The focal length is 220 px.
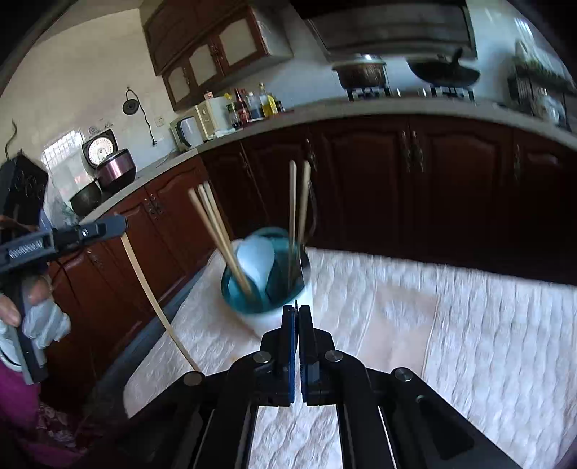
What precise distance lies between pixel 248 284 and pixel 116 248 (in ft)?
3.45

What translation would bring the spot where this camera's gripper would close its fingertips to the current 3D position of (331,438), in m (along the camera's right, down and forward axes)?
(0.048, 0.181, 0.068)

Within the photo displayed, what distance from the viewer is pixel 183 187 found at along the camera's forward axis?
1.20 m

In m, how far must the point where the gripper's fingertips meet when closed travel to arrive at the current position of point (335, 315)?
0.23

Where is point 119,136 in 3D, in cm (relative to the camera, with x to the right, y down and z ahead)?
(-130.1, -90.8, 112.6)

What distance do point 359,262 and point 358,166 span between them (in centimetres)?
61.7

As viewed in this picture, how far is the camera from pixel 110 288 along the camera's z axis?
0.91 metres

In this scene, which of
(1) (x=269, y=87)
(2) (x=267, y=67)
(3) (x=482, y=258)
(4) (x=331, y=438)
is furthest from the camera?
(1) (x=269, y=87)

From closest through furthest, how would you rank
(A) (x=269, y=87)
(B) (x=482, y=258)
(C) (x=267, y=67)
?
(B) (x=482, y=258)
(C) (x=267, y=67)
(A) (x=269, y=87)

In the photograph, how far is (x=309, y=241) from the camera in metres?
1.25

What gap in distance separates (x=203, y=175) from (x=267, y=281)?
4.049 feet

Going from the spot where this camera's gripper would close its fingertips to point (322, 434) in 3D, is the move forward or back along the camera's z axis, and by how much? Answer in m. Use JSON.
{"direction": "forward", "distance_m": 0.075}

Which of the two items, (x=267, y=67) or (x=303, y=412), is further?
(x=267, y=67)

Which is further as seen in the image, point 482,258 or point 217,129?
point 217,129

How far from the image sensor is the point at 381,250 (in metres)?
1.02

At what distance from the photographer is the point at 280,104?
1.16 m

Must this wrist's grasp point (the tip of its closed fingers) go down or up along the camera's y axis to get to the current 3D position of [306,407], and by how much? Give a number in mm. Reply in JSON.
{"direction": "down", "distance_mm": 158}

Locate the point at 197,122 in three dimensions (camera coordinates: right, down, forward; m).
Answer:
(-0.647, -0.927, 1.234)

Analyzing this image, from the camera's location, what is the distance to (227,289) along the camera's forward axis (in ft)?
0.96

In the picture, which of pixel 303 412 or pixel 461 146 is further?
pixel 461 146

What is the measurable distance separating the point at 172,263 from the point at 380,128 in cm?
130.2

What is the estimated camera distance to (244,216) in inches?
55.42

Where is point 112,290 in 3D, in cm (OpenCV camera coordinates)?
(-97.8, 18.5, 92.3)

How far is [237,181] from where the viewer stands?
48.42 inches

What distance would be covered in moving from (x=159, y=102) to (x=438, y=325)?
2.18 metres

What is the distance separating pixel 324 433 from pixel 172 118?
2.15 meters

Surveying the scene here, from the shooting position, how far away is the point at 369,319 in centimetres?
30.8
